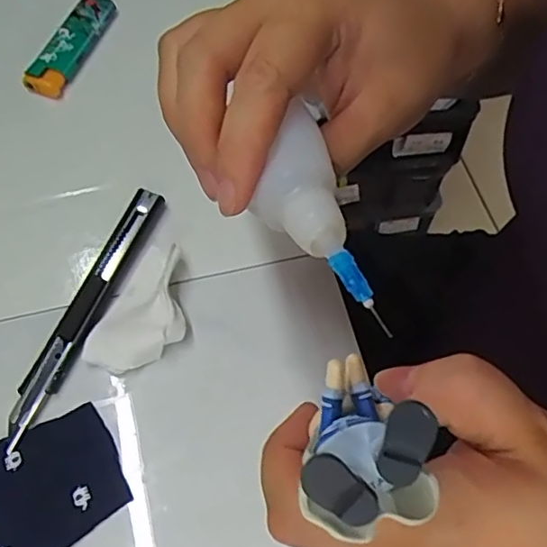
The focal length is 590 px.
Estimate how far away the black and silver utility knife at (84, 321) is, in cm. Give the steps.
Edges: (159, 195), (4, 451)
True size across the view ≈ 14.8 cm
Apparent size = √((159 - 4)² + (451 - 195)²) = 299 px
Distance = focal length × true size / apparent size = 590 × 14.8 / 299 = 29.2 cm
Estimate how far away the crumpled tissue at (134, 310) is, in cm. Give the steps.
Edges: (176, 245), (94, 367)
True size across the view ≈ 7.2 cm
Apparent size = √((176 - 94)² + (367 - 245)²) = 147 px
Distance = focal length × true size / apparent size = 590 × 7.2 / 147 = 28.9 cm
